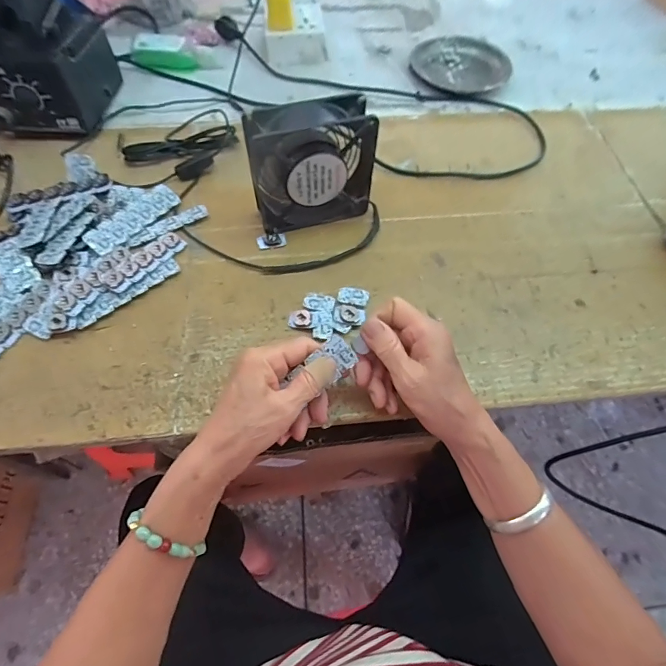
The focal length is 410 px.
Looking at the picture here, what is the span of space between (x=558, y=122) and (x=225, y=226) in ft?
1.515

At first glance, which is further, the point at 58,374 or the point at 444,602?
the point at 444,602

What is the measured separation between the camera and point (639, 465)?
44.21 inches

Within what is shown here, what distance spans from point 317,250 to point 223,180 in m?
0.154

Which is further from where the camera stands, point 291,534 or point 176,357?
point 291,534

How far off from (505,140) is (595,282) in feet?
0.754

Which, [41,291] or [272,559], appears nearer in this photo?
[41,291]

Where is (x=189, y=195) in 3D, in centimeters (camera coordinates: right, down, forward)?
(-16.4, -15.8, 47.1)

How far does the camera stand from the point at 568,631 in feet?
1.016

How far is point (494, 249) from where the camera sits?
449 millimetres

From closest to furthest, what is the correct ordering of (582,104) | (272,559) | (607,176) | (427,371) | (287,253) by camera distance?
(427,371) → (287,253) → (607,176) → (582,104) → (272,559)

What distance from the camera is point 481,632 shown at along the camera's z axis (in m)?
0.445

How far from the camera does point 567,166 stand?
1.673 ft

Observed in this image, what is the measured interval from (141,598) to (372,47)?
29.46 inches

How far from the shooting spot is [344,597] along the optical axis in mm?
933

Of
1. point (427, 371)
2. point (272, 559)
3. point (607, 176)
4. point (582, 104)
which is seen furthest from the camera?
point (272, 559)

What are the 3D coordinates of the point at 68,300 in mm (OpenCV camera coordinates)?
(-246, -30, 380)

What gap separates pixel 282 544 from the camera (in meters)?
0.958

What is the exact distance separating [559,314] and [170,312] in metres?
0.384

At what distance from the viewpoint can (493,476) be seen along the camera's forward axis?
1.034ft

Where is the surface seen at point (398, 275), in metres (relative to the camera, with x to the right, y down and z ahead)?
(0.068, -0.060, 0.429)

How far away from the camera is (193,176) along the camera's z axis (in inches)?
19.16

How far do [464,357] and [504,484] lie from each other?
118 mm
